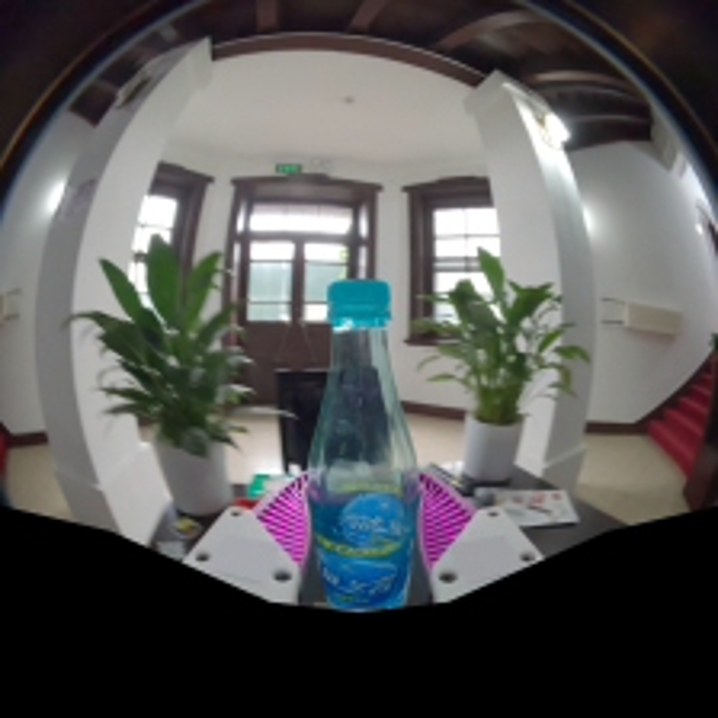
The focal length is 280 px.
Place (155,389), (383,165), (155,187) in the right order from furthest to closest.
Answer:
(383,165)
(155,187)
(155,389)

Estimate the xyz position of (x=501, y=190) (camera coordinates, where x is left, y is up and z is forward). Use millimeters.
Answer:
(-850, 1006, 1302)

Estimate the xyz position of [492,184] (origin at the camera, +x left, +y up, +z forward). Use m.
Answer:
(-0.828, 1.092, 1.366)

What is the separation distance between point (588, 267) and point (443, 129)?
2.238 meters

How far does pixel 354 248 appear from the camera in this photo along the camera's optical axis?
3.552 meters

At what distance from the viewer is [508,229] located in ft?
4.330

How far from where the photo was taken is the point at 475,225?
2975mm

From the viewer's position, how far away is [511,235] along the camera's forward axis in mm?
1308

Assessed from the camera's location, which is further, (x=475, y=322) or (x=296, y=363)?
(x=296, y=363)

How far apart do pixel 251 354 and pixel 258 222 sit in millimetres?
1788

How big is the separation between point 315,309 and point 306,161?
6.709 feet

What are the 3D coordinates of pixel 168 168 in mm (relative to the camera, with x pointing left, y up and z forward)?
(2321, 2281, 2099)

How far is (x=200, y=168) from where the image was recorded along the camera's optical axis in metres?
2.564

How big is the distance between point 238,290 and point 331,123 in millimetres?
2357

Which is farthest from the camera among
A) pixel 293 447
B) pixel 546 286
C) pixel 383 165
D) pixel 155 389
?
pixel 383 165

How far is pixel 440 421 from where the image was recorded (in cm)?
309.7

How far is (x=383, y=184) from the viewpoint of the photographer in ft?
10.543

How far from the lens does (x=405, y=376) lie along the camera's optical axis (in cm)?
358.4

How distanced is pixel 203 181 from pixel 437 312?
3597 mm

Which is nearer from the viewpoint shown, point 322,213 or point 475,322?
point 475,322

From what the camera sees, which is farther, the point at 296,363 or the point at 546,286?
the point at 296,363

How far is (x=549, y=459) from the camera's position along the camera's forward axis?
3.581 feet

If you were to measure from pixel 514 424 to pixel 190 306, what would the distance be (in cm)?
68.9
